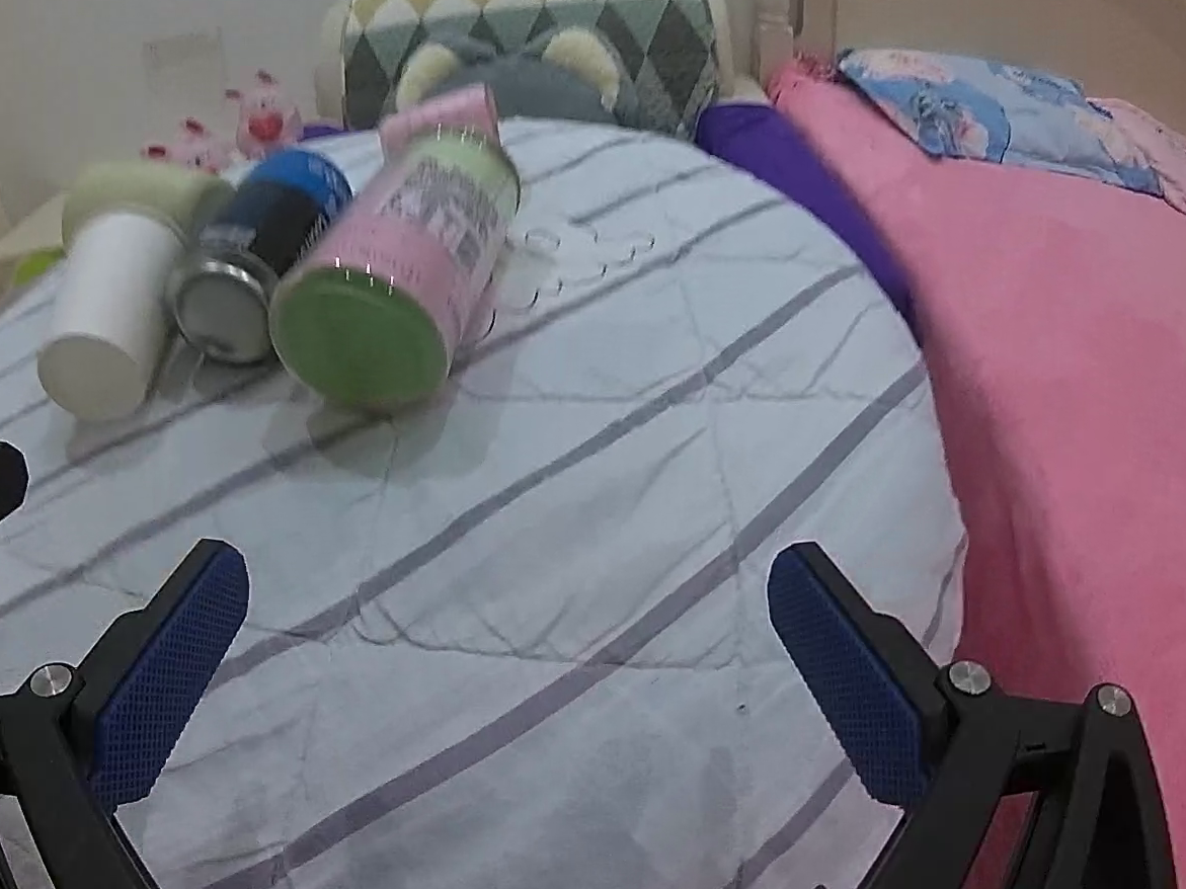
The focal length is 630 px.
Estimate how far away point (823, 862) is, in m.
0.10
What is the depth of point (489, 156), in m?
0.27
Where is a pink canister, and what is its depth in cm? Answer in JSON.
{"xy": [366, 323], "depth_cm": 19.8}
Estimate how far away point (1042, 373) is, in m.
0.39
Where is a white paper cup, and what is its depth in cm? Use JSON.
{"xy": [96, 365], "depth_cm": 21.7}
